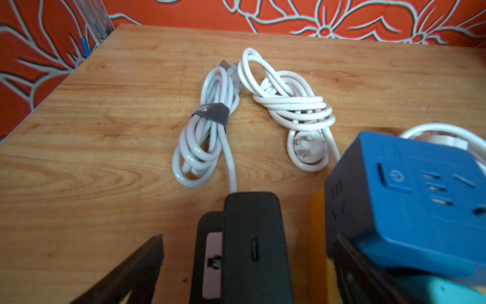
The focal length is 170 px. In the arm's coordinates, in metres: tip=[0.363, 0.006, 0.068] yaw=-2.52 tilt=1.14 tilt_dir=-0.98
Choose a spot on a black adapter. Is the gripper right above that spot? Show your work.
Black adapter: at (249, 231)
Where the gripper would land: (245, 243)
Error right in the picture: about 0.001 m
Error up in the picture: about -0.001 m
Picture right, in the arm's axes = (cos(yaw), sin(yaw)) = (cos(-2.52), sin(-2.52)) = (-0.813, -0.582)
Picture up, in the arm's axes = (-sin(yaw), cos(yaw)) = (0.582, -0.813)
Move = error right * picture right + error up * picture up = 0.001 * (-0.813, -0.582) + (-0.001) * (0.582, -0.813) = (-0.001, 0.000) m
Target = tip + move = (0.363, 0.006) + (-0.001, 0.000) = (0.362, 0.006) m
Length of the move = sqrt((-0.001)^2 + 0.000^2) = 0.001 m
Lined up (within 0.02 m)? 0.001 < 0.02, so yes
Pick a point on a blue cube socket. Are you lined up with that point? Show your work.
Blue cube socket: at (404, 200)
Where the gripper would land: (245, 243)
Error right in the picture: about 0.071 m
Error up in the picture: about 0.010 m
Picture right, in the arm's axes = (cos(yaw), sin(yaw)) = (cos(-2.52), sin(-2.52)) = (-0.813, -0.582)
Picture up, in the arm's axes = (-sin(yaw), cos(yaw)) = (0.582, -0.813)
Move = error right * picture right + error up * picture up = 0.071 * (-0.813, -0.582) + 0.010 * (0.582, -0.813) = (-0.052, -0.049) m
Target = tip + move = (0.363, 0.006) + (-0.052, -0.049) = (0.311, -0.043) m
Length of the move = sqrt((-0.052)^2 + (-0.049)^2) = 0.071 m
Lined up (within 0.02 m)? 0.071 >= 0.02, so no
